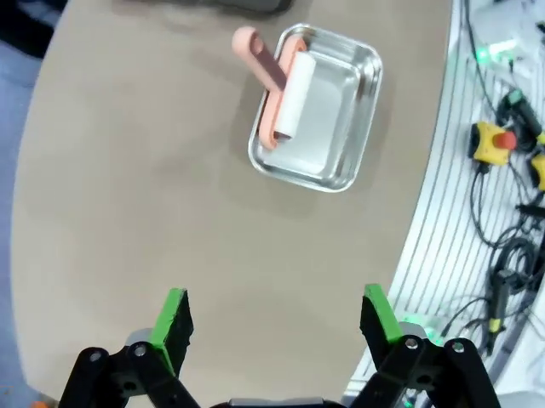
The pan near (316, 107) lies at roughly 0.382 m from the camera.
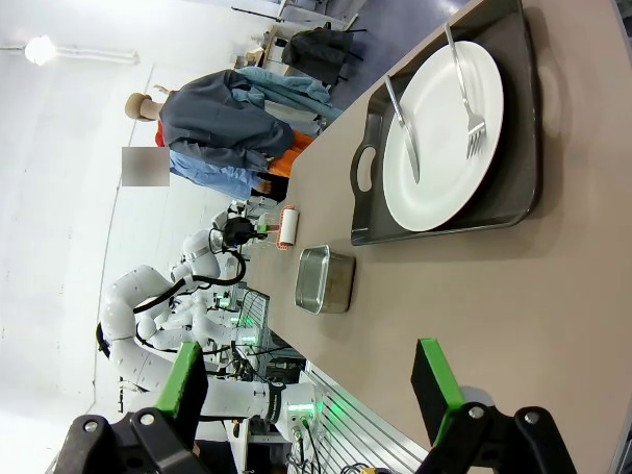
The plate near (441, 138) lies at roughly 0.459 m from the camera.
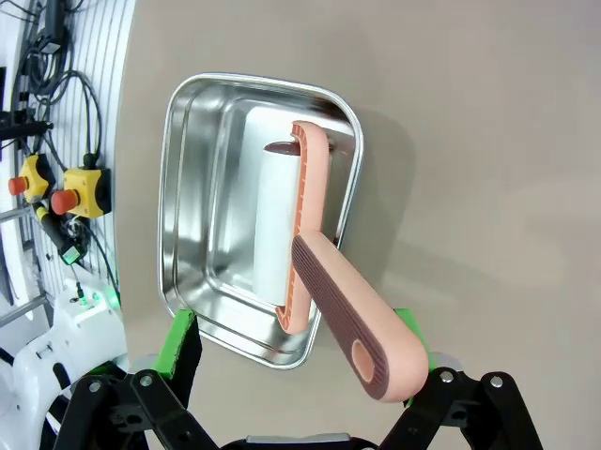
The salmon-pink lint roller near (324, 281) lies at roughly 0.144 m from the camera.
